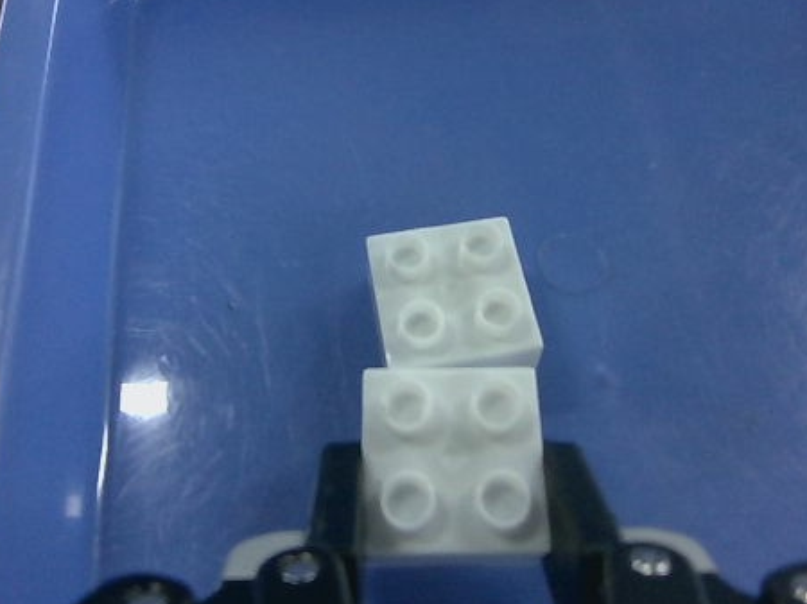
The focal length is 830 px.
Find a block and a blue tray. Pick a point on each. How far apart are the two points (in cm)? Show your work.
Block: at (451, 293), depth ≈ 17.5 cm
Blue tray: at (655, 34), depth ≈ 24.3 cm
Gap across the image ≈ 9.3 cm
Depth gap = 24.3 - 17.5 = 6.8 cm
Straight-line distance = sqrt(gap across the image^2 + depth gap^2) = sqrt(9.3^2 + 6.8^2) = 11.5 cm
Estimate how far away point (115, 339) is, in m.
0.192
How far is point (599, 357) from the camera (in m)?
0.188
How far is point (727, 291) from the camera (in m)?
0.196
